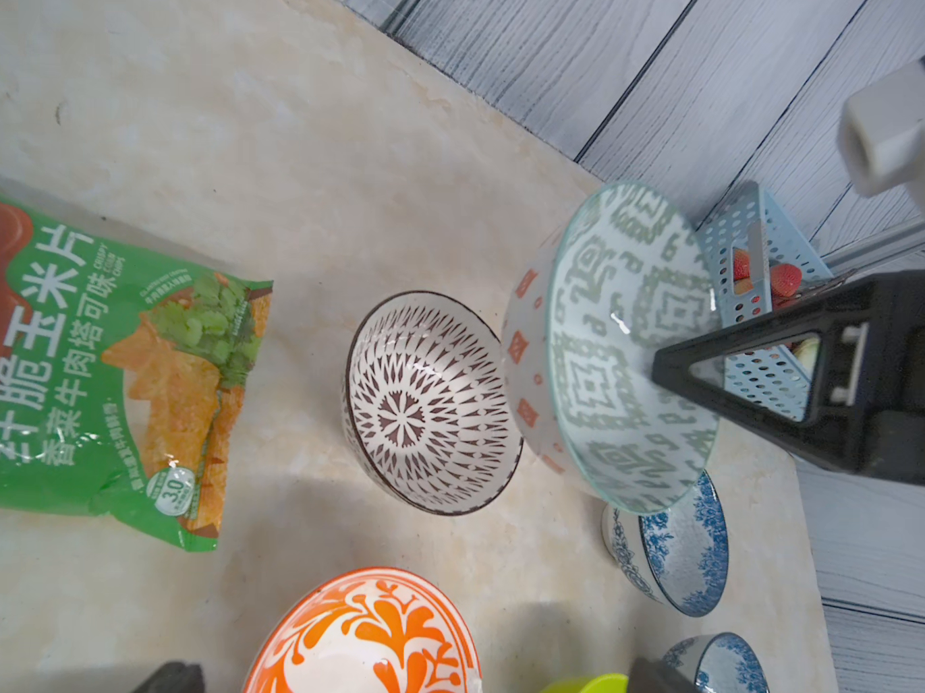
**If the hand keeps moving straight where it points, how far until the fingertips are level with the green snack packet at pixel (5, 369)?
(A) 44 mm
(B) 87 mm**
B

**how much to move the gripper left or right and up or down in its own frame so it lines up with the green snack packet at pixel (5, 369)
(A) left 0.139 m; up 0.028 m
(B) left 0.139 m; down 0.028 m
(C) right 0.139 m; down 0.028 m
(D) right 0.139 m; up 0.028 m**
A

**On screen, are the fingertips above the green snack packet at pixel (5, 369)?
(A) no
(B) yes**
A

